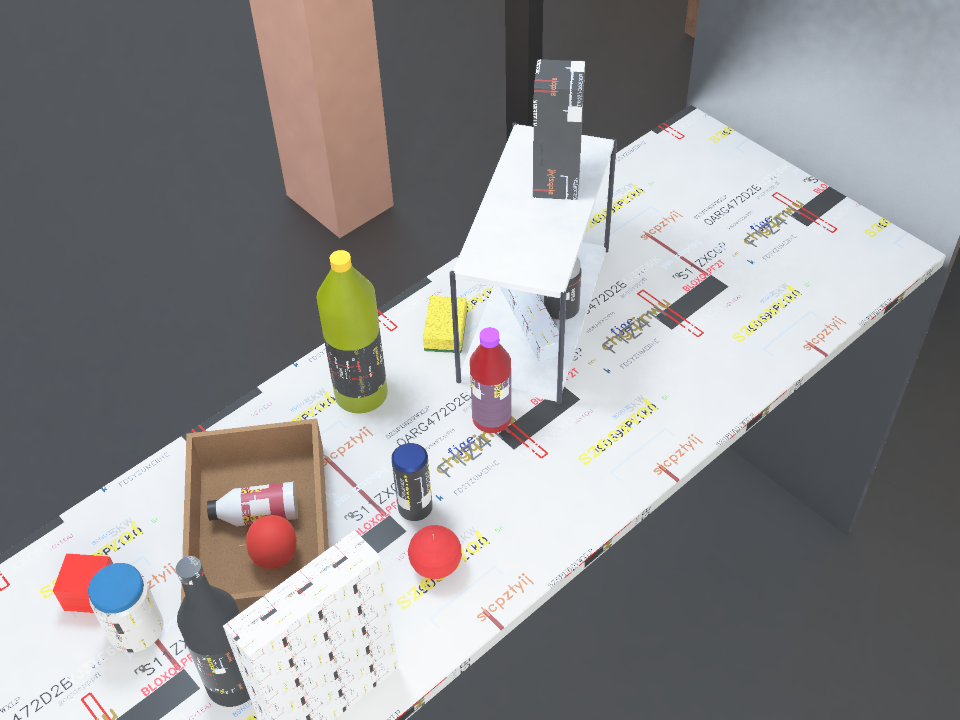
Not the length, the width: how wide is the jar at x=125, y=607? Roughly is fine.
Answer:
Width-wise, the jar at x=125, y=607 comes in at 8 centimeters.
